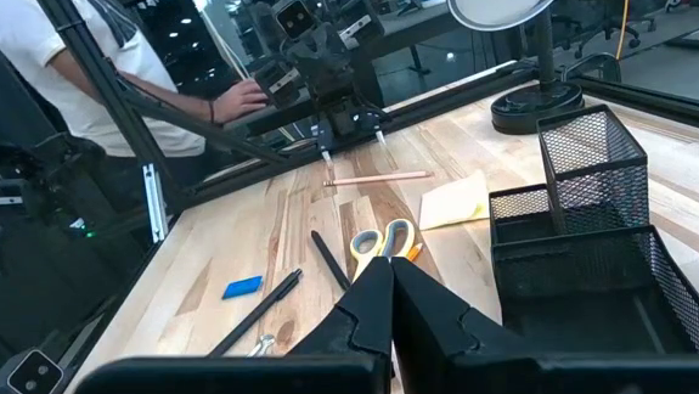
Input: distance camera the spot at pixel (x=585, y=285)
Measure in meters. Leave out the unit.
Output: 0.267
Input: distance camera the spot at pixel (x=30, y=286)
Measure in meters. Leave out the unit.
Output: 2.118
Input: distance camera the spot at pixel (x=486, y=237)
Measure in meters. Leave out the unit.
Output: 0.376
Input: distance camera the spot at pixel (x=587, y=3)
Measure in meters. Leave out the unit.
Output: 3.301
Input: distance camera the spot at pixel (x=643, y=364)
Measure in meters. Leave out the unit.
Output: 0.034
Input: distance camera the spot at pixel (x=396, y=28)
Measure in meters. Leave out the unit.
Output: 1.041
